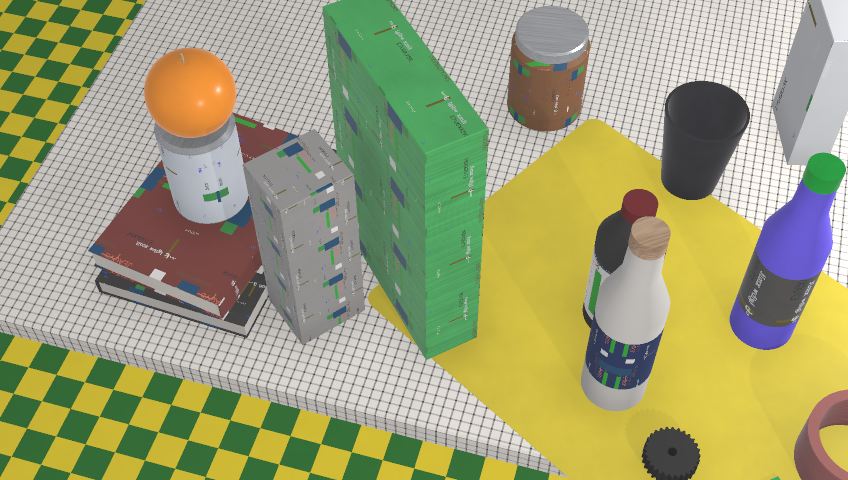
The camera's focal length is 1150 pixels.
(1) what depth is pixel 193,49 at
Tell me briefly.
Solution: Around 101.8 cm.
(2) Estimate the camera's range to the cup seen at 702,119. Tell me briefly.
Solution: The camera is 119.2 cm from the cup seen at 702,119.
(3) Compute the norm of the vector from the cup seen at 702,119 to the bottle seen at 628,321. Tell me briefly.
Solution: Estimated: 33.9 cm.
(4) How far away does the bottle seen at 628,321 sit from the point where this was shot? Tell me briefly.
Solution: Roughly 94.0 cm from the viewpoint.
(5) what is distance of the box seen at 307,234 to the camera
Tell me briefly.
Solution: 97.8 cm or so.
(6) Depth reading at pixel 2,139? Tell me briefly.
Solution: Depth: 235.0 cm.
